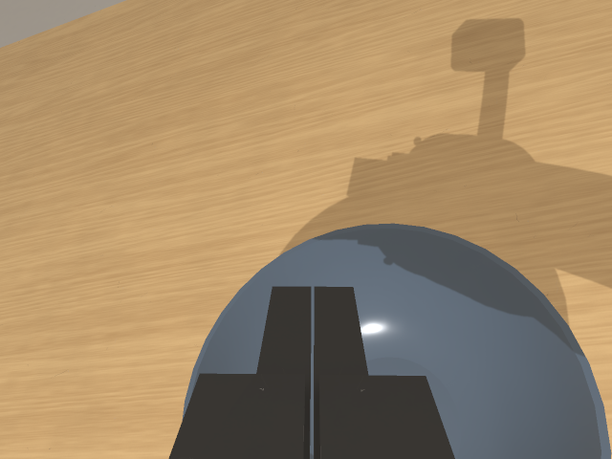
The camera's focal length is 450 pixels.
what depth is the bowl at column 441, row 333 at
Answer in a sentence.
It's roughly 255 mm from the lens.

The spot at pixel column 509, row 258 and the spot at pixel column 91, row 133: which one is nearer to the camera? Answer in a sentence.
The closer one is the spot at pixel column 509, row 258.

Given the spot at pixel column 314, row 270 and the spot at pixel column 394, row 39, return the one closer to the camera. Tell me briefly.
The spot at pixel column 314, row 270, it seems.

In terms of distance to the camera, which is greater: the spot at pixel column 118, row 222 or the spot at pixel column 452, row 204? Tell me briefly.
The spot at pixel column 118, row 222, I'd say.

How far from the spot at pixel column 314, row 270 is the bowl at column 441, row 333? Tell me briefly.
Looks like 80 mm.

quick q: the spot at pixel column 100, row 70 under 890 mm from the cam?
Yes

